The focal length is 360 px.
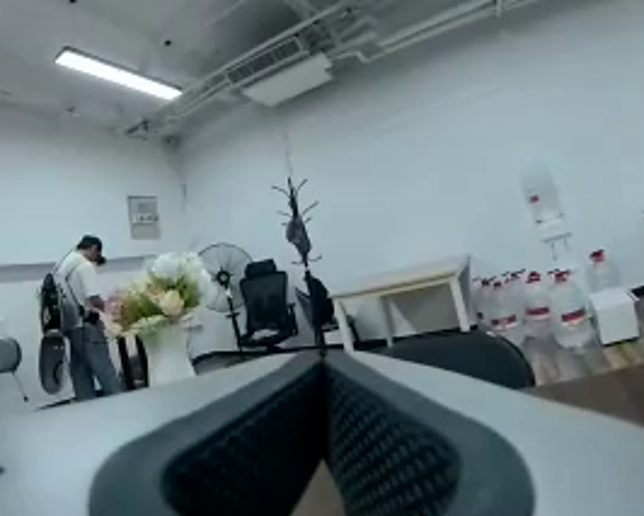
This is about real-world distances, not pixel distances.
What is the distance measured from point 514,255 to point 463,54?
186.4 cm

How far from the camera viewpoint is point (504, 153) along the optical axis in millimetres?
2812

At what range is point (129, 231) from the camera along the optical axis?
12.800ft

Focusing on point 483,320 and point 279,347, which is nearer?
point 483,320

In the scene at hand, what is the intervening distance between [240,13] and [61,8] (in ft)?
5.09

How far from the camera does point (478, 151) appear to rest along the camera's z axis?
2.92 metres

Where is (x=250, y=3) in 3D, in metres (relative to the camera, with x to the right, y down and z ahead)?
(-0.662, -2.222, 2.712)

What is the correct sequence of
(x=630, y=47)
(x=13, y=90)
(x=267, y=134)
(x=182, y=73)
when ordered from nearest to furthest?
1. (x=630, y=47)
2. (x=13, y=90)
3. (x=182, y=73)
4. (x=267, y=134)

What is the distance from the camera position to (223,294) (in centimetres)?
387.9

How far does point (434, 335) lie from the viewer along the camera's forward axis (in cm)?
332.6

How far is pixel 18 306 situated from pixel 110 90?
229.5 centimetres

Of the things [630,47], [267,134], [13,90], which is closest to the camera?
[630,47]

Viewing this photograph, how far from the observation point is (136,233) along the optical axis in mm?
3966

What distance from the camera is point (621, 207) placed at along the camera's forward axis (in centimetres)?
238.6

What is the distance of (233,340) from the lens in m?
4.26

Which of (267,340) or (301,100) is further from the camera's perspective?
(301,100)

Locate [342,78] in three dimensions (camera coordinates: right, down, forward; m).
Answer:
(0.212, -1.846, 3.489)

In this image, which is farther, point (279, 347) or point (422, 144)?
point (279, 347)

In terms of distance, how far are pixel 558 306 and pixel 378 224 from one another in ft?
5.62

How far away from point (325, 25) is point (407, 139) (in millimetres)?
1328

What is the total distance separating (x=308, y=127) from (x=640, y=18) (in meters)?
3.39

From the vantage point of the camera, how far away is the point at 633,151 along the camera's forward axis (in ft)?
7.51

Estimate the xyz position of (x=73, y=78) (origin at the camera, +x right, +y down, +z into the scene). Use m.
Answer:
(-2.465, -1.630, 2.900)
